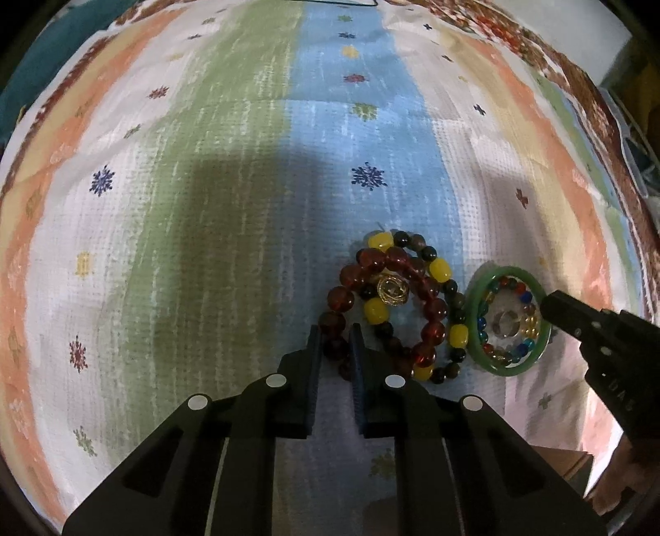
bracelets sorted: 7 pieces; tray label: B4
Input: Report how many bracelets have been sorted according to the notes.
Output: 7 pieces
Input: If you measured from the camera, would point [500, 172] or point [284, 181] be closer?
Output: Point [284, 181].
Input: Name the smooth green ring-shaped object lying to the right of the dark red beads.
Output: A green bangle
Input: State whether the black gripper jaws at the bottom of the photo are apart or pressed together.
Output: The jaws are apart, with a gap between their tips.
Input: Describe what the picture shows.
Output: A black gripper reaches over a striped, snowflake-patterned cloth toward beaded bracelets and a green bangle, with another black gripper at the right.
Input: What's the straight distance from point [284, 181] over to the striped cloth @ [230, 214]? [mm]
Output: 36 millimeters.
